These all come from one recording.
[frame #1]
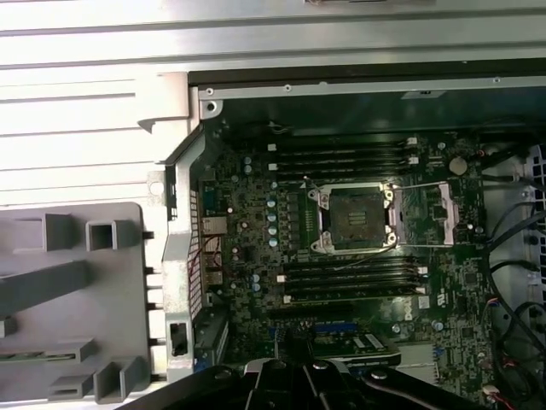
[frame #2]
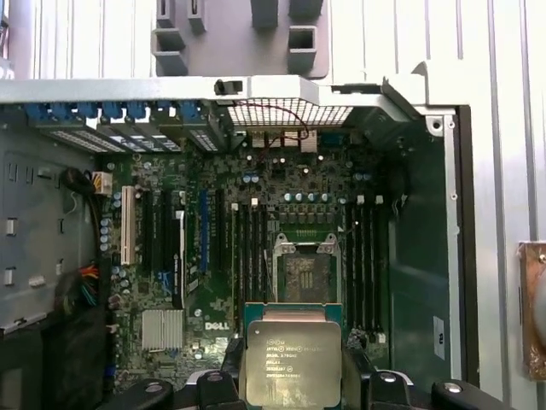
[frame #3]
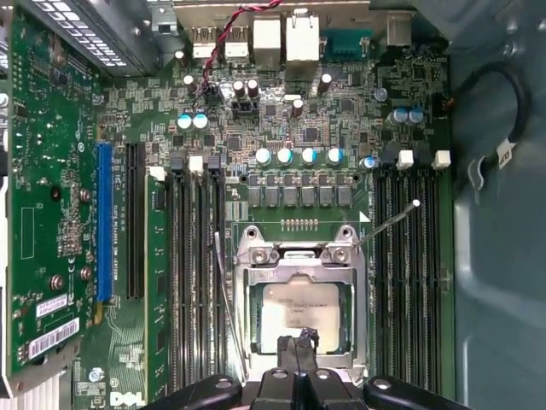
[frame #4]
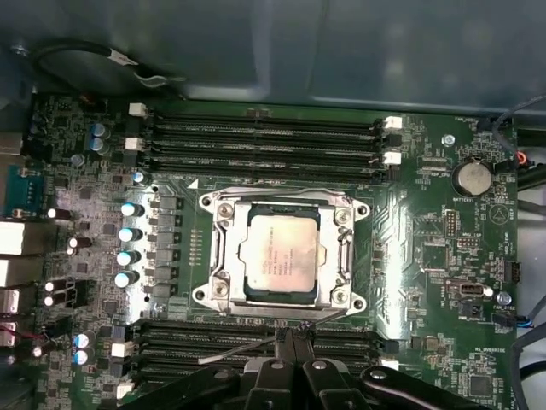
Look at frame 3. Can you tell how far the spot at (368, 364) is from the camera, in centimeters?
about 19.6 cm
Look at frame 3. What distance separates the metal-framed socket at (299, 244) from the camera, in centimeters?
about 19.5 cm
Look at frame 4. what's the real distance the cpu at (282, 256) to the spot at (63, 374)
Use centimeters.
about 14.9 cm
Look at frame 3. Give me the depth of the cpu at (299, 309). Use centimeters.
about 19.1 cm
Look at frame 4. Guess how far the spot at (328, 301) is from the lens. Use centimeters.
about 19.5 cm
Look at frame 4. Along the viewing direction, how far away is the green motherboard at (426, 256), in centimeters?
about 20.4 cm
